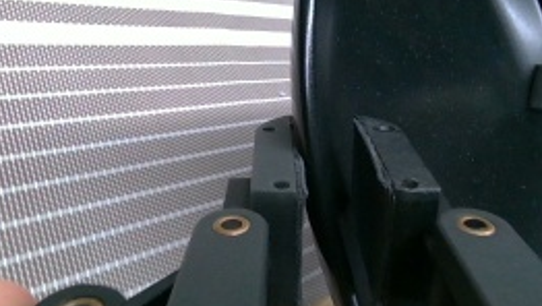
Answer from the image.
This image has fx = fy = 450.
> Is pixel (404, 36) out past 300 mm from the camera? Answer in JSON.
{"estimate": false}
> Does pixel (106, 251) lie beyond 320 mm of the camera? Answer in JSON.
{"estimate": false}
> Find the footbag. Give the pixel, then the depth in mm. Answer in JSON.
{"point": null, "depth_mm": null}
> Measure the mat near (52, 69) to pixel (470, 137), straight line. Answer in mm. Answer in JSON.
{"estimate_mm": 184}
